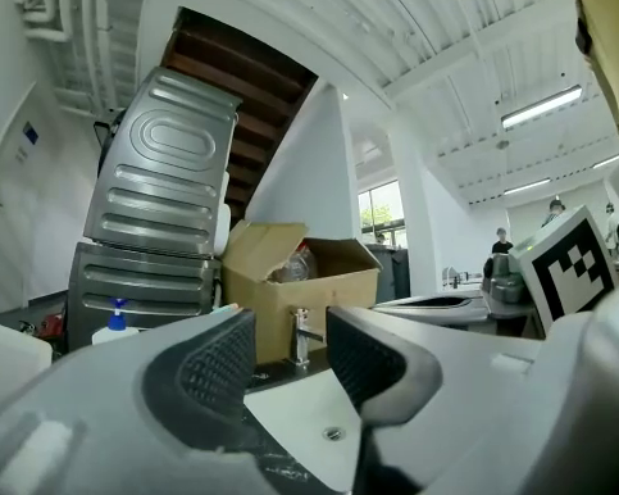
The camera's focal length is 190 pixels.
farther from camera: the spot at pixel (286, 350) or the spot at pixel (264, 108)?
The spot at pixel (264, 108) is the farther one.
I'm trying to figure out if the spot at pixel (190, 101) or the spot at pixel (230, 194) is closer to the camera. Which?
The spot at pixel (190, 101) sits closer.
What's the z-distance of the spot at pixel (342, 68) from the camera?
It's about 113.9 cm away.
